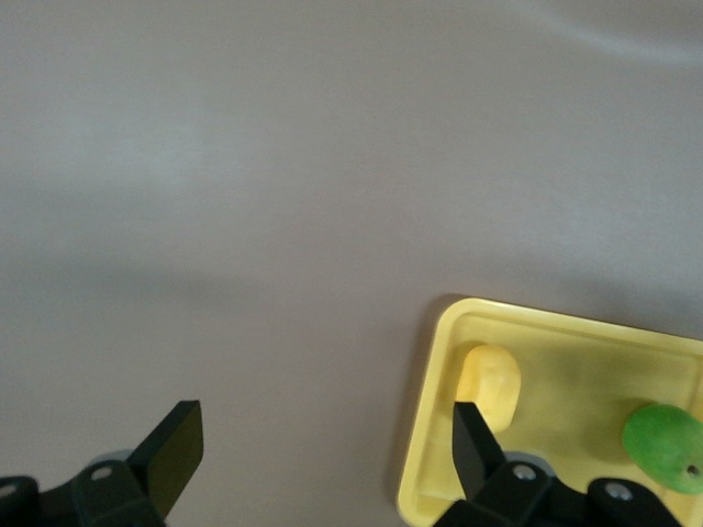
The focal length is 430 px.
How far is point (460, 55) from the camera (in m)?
0.43
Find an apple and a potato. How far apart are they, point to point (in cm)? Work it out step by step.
Apple: at (662, 439), depth ~ 40.3 cm
Potato: at (488, 385), depth ~ 43.4 cm
Offset in the image plane ~ 16.3 cm
Depth offset = 43.4 - 40.3 = 3.1 cm
Distance = sqrt(offset in the image plane**2 + depth offset**2) = sqrt(16.3**2 + 3.1**2) = 16.6 cm
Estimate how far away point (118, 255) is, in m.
0.47
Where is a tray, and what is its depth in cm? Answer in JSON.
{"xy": [432, 361], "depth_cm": 45.5}
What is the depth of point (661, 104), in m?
0.43
